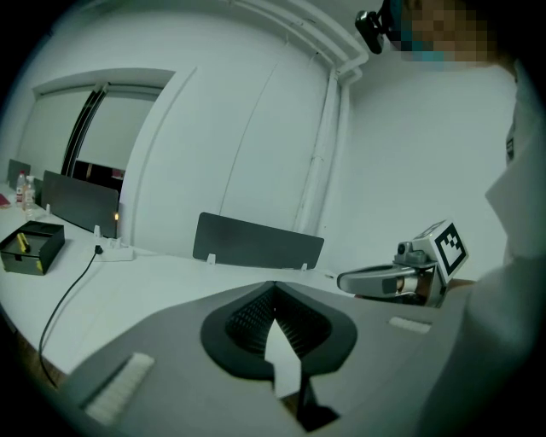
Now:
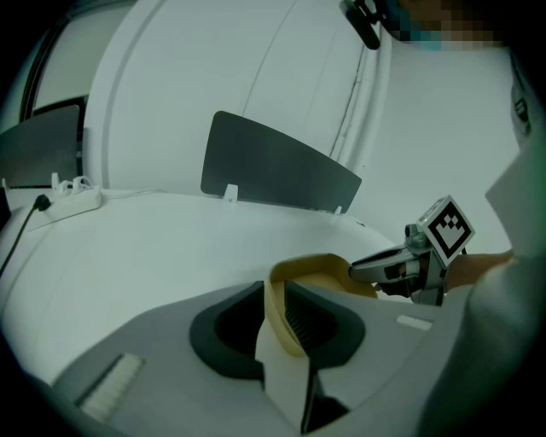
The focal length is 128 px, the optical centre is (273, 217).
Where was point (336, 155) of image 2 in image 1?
[298, 223]
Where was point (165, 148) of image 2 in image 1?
[174, 227]
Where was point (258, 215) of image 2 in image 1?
[227, 274]
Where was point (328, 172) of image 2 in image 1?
[286, 240]
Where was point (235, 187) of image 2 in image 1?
[214, 255]
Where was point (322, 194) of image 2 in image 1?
[284, 256]
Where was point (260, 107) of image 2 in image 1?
[234, 199]
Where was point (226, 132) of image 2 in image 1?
[208, 224]
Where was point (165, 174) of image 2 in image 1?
[173, 242]
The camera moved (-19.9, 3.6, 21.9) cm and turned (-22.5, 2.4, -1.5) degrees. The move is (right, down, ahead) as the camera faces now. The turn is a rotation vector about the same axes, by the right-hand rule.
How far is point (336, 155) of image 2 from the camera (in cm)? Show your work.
Match in image 1: (298, 223)
Lens distortion: too large to triangulate
Depth ≈ 61.3 cm
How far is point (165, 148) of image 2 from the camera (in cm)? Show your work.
Match in image 1: (174, 227)
Lens distortion: too large to triangulate
Depth ≈ 31.7 cm
